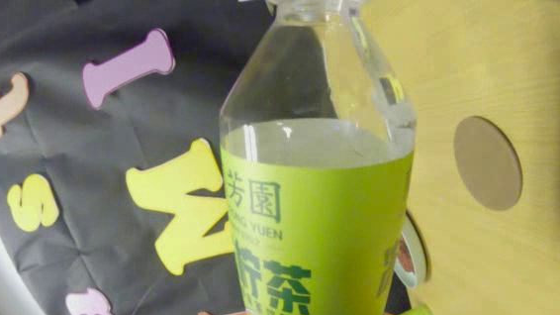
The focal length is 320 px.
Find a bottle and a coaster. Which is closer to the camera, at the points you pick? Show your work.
Bottle: pixel (316, 223), depth ~ 8.3 cm
Coaster: pixel (488, 162), depth ~ 30.8 cm
Compare the depths: 8.3 < 30.8
Closer to the camera: bottle
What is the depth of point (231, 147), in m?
0.084
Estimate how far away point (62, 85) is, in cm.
68.5
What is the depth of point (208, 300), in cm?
85.1
